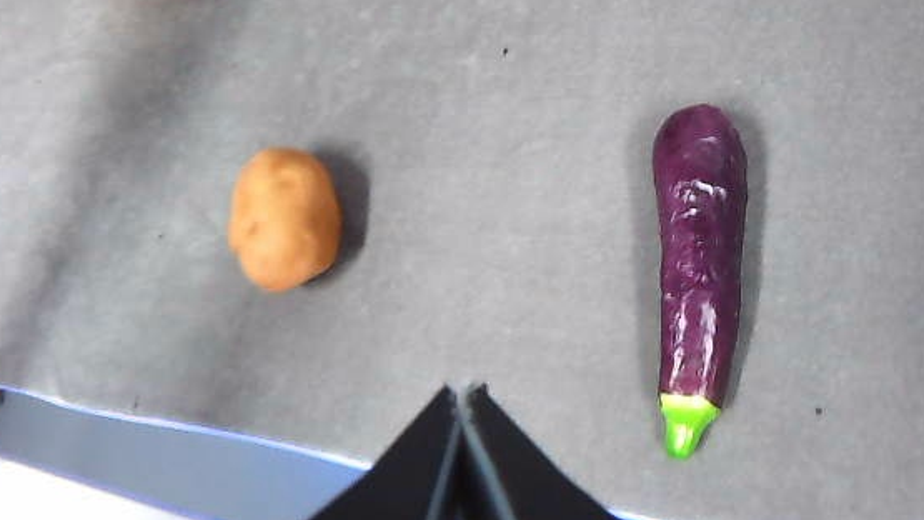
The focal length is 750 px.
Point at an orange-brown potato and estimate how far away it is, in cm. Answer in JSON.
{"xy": [285, 220], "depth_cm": 42.5}
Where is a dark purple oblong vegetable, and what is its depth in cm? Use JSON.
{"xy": [700, 160], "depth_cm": 34.9}
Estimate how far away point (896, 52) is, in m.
0.370
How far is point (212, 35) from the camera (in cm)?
57.3
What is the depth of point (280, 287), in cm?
43.7
